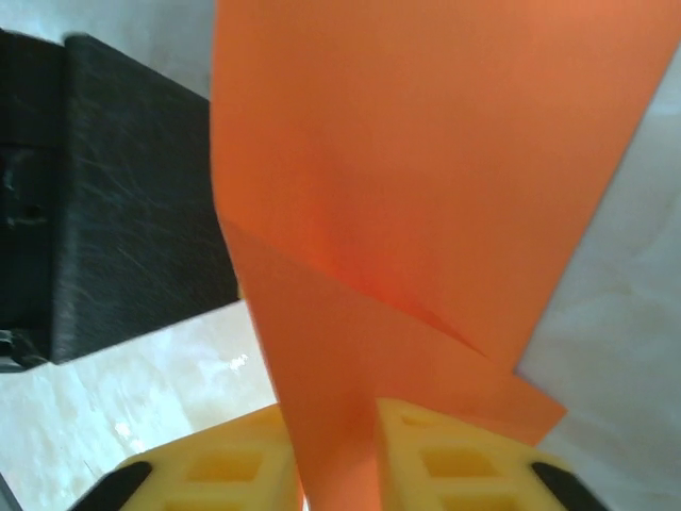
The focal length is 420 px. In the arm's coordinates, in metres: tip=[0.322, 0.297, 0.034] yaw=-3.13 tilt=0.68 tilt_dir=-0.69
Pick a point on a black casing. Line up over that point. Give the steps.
Black casing: pixel (108, 192)
Spot straight below the gripper: (343, 418)
Gap right in the picture ≈ -0.022 m
Gap up in the picture ≈ 0.048 m
Picture right, in the arm's axes = (cos(yaw), sin(yaw)) = (cos(-3.13), sin(-3.13)) = (-1.000, -0.012)
Picture up, in the arm's axes = (-sin(yaw), cos(yaw)) = (0.012, -1.000)
Move = gap right × picture right + gap up × picture up = -0.022 × (-1.000, -0.012) + 0.048 × (0.012, -1.000) = (0.023, -0.048) m
Goal = tip + move = (0.322, 0.297) + (0.023, -0.048) = (0.345, 0.249) m
Distance to move = √(0.023² + (-0.048)²) = 0.053 m
Lined up before moving (within 0.02 m)? 0.053 ≥ 0.02, so no
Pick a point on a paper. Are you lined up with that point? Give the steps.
Paper: pixel (426, 160)
Spot straight below the gripper: (343, 418)
Gap right in the picture ≈ 0.015 m
Gap up in the picture ≈ 0.058 m
Picture right, in the arm's axes = (cos(yaw), sin(yaw)) = (cos(-3.13), sin(-3.13)) = (-1.000, -0.012)
Picture up, in the arm's axes = (-sin(yaw), cos(yaw)) = (0.012, -1.000)
Move = gap right × picture right + gap up × picture up = 0.015 × (-1.000, -0.012) + 0.058 × (0.012, -1.000) = (-0.014, -0.058) m
Goal = tip + move = (0.322, 0.297) + (-0.014, -0.058) = (0.308, 0.239) m
Distance to move = √((-0.014)² + (-0.058)²) = 0.060 m
Lined up (within 0.02 m)? 0.060 ≥ 0.02, so no
